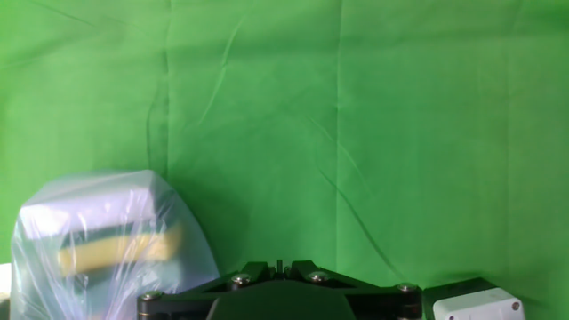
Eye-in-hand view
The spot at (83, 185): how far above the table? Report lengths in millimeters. 76
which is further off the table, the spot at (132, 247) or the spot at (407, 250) spot at (132, 247)
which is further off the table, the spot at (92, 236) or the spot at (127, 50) spot at (92, 236)
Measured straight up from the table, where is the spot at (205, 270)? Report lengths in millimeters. 77
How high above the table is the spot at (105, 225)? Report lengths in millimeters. 99
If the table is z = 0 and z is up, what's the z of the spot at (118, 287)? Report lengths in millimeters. 102
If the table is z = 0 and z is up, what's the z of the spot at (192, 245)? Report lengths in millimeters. 70
